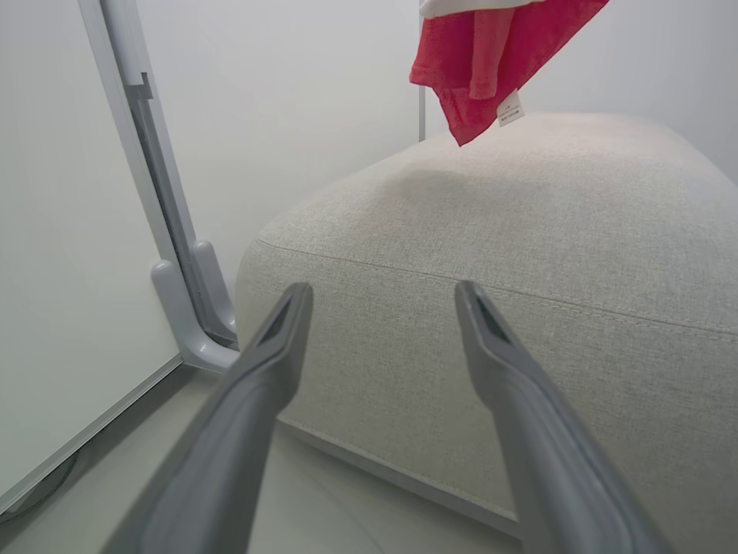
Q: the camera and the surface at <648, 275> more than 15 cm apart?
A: Yes
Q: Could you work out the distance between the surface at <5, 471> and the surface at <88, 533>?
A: roughly 12.3 cm
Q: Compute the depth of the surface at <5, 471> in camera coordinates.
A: Roughly 44.7 cm.
